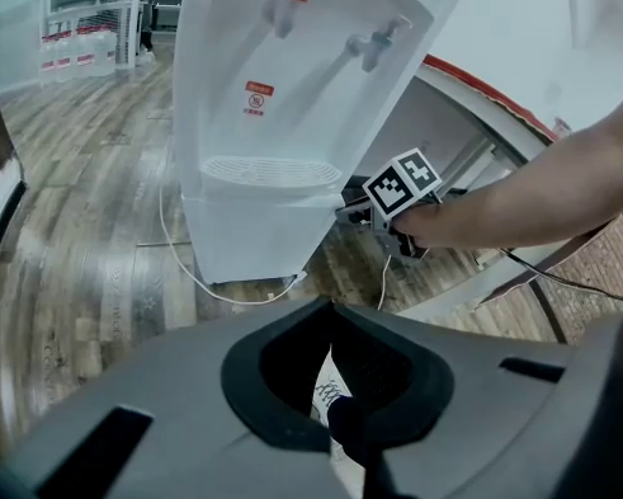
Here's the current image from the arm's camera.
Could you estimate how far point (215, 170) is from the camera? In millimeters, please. Approximately 235 mm
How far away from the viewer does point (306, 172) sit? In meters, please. Approximately 0.300 m
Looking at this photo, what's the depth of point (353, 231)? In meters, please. Approximately 0.914 m
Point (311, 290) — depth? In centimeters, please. Approximately 69.3 cm
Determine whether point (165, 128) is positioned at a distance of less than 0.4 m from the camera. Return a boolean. False
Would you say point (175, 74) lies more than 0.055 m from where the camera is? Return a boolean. True
